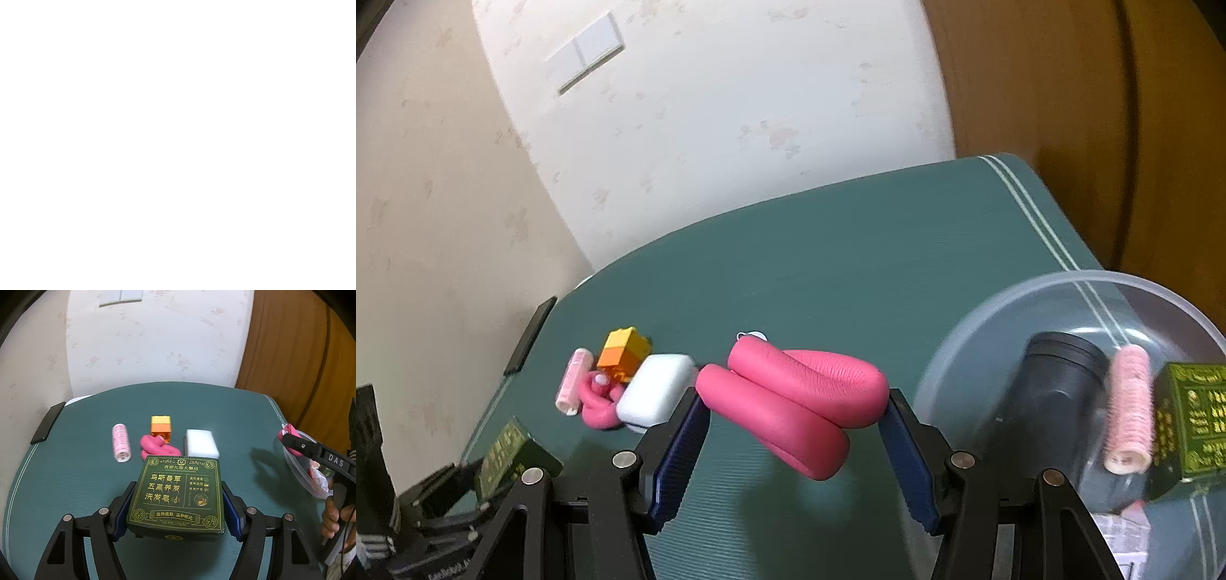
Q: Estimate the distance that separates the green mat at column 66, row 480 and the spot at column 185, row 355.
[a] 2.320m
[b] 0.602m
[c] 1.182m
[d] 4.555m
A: b
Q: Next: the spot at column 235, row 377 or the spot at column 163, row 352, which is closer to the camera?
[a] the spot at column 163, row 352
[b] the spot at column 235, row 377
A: a
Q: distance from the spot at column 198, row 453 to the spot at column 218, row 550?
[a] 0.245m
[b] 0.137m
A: b
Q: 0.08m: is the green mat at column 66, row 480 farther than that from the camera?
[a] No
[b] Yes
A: b
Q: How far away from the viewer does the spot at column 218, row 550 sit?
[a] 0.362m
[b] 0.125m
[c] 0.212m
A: b
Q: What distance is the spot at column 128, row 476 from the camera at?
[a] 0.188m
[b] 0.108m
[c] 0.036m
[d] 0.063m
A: a
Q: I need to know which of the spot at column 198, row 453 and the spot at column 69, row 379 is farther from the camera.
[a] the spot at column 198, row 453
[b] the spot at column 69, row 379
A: b
